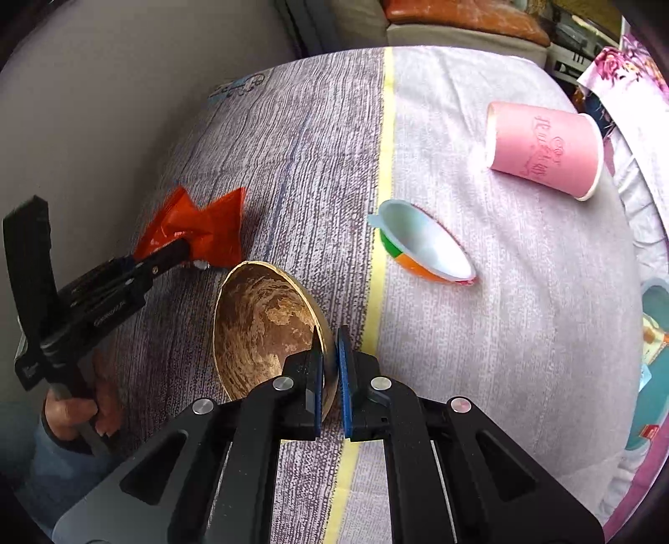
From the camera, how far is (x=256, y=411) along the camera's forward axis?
6.5 cm

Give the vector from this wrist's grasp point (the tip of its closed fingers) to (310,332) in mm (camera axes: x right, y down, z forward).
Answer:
(-13, 0, 19)

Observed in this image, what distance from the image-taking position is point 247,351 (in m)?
0.161

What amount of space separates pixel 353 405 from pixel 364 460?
9.9 centimetres

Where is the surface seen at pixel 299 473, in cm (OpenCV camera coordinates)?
(-2.1, 14.1, 13.7)

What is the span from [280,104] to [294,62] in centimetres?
12.1

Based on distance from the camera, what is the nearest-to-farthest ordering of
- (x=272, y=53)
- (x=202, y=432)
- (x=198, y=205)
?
(x=202, y=432) → (x=198, y=205) → (x=272, y=53)

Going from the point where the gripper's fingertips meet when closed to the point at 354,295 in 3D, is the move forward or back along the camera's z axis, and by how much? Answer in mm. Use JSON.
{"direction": "forward", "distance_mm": 40}

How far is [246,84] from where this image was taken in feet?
1.018

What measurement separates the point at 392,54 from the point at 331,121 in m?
0.160

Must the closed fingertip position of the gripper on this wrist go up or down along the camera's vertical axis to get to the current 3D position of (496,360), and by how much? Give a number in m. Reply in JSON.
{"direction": "down", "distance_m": 0.020}

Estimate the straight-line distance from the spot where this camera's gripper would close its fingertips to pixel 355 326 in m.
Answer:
0.037

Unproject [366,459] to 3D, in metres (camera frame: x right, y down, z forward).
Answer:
(0.023, 0.121, 0.131)

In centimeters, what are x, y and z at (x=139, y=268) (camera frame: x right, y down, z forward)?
(-13.7, -0.1, 14.8)

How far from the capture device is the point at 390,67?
236 millimetres

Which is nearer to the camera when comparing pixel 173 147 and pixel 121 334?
pixel 121 334

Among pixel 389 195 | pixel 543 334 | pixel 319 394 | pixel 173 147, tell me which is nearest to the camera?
pixel 319 394

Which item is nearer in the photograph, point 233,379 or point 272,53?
point 233,379

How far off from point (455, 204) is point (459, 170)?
32 millimetres

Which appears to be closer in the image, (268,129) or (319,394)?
(319,394)

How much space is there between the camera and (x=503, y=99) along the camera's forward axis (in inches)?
7.22

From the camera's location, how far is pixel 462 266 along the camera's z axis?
15.3cm

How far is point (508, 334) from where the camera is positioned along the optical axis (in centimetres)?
13.2

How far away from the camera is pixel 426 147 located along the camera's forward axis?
187mm

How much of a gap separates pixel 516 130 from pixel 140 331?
0.380 meters

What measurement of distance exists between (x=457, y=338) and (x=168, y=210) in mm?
250

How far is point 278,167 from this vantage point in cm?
22.4
